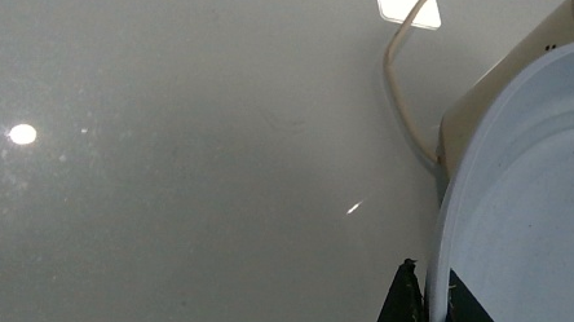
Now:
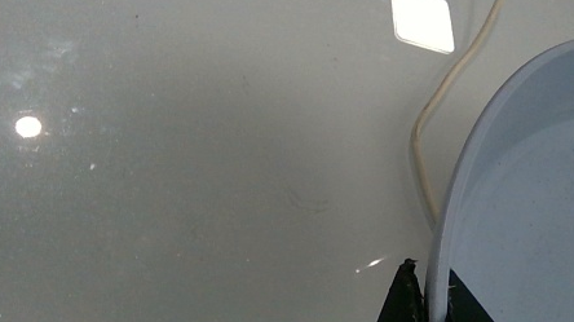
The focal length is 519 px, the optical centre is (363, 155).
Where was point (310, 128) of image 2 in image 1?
[283, 56]
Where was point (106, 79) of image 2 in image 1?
[77, 16]
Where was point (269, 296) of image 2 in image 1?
[253, 208]
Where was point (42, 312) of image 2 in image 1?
[32, 226]
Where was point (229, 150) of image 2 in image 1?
[203, 77]
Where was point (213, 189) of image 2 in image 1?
[191, 113]
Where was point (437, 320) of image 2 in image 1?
on the gripper
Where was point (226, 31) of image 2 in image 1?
out of view
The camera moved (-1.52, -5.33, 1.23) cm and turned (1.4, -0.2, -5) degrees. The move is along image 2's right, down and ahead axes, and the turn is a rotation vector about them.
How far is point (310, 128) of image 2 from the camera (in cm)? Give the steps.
Match in image 1: (283, 56)
Lens distortion: small
With the camera's turn undone = (283, 56) rotated by (-1.4, 0.2, 5) degrees = (294, 63)
Disparity in y = 63 − 128 = -65 px
Pixels from centre = 63 − 155 = -92 px
Depth = (focal length × move down − pixels from centre × move ahead) ÷ disparity = (519 × (-5.33) − (-92) × 1.23) ÷ (-65) = (-2766.27 − (-113.16)) ÷ (-65) = -2653.11 ÷ (-65) = 40.8 cm
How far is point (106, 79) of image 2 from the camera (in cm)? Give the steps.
Match in image 1: (77, 16)
Lens distortion: small
With the camera's turn undone = (77, 16) rotated by (-1.4, 0.2, 5) degrees = (94, 6)
Disparity in y = 6 − 79 = -73 px
Pixels from centre = 6 − 155 = -149 px
Depth = (focal length × move down − pixels from centre × move ahead) ÷ disparity = (519 × (-5.33) − (-149) × 1.23) ÷ (-73) = (-2766.27 − (-183.27)) ÷ (-73) = -2583 ÷ (-73) = 35.4 cm
